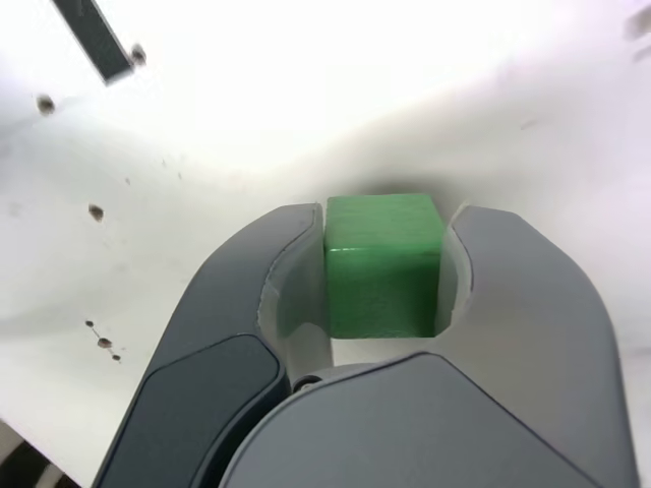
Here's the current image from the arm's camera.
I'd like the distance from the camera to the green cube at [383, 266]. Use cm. 12.0 cm
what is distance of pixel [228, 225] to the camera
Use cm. 25.5 cm
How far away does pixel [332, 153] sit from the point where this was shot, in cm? 22.8 cm
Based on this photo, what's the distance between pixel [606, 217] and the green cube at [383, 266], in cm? 19.7 cm
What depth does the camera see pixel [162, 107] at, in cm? 22.0 cm
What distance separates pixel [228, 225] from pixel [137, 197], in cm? 5.9 cm
